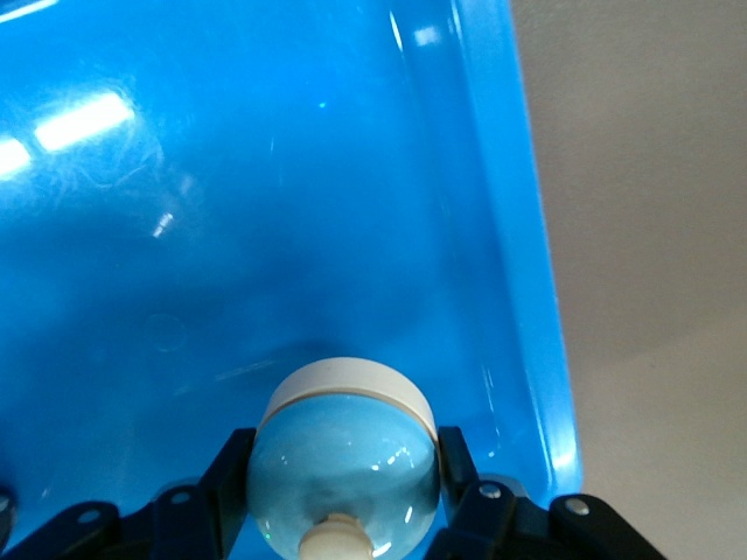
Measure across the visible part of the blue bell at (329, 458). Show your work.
Real span ≈ 5.6 cm
Endpoints: (250, 458), (439, 458)
Span in pixels = 439 - 250 = 189 px
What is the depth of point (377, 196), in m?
0.156
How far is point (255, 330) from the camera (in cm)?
17.5
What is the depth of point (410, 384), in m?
0.148
